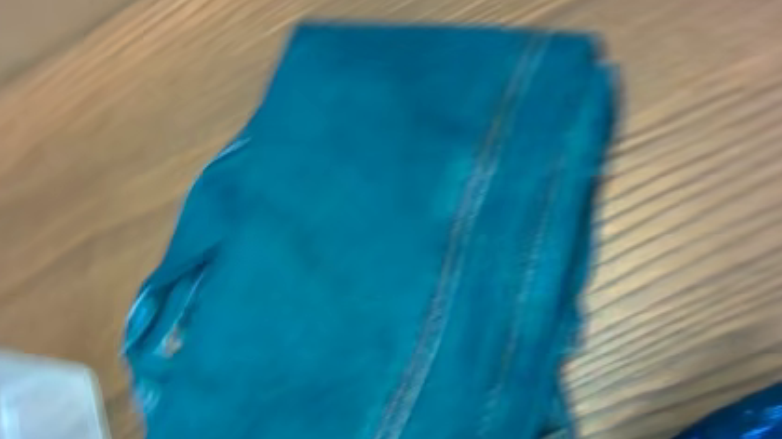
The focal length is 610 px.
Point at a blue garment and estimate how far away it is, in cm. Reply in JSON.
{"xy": [354, 319], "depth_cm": 29.2}
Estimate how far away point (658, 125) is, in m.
0.323
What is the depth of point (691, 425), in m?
0.291
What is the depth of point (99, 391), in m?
0.385
